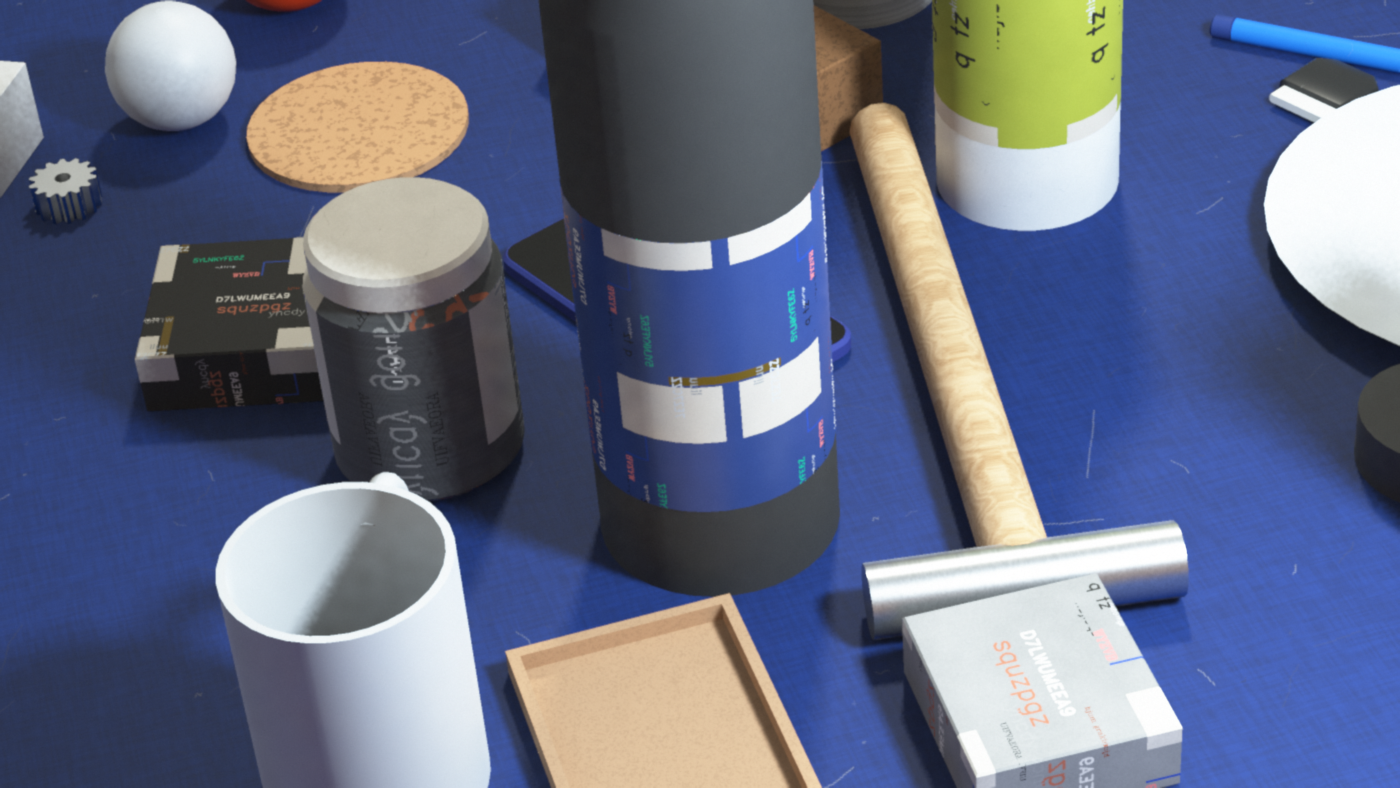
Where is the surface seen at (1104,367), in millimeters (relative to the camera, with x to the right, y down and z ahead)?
(156, -10, 1149)

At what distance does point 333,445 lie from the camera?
1.120 metres

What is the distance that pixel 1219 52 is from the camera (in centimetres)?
131.7

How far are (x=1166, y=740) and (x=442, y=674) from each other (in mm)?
233

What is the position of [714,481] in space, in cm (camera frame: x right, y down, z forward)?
(0.5, 3.0, 102.9)

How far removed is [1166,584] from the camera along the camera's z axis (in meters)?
1.030

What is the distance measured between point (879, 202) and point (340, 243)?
0.249 m

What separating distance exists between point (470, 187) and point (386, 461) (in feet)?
0.695

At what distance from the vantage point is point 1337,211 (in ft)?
3.941

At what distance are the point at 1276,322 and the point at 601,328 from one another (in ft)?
0.991

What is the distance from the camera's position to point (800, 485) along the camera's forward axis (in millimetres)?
1046

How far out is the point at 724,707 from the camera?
1014 mm

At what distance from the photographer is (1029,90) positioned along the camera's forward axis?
3.872ft

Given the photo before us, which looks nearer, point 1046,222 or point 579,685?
point 579,685

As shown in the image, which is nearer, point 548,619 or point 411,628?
point 411,628

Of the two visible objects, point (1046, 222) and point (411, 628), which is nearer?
point (411, 628)

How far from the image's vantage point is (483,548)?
109.2 cm
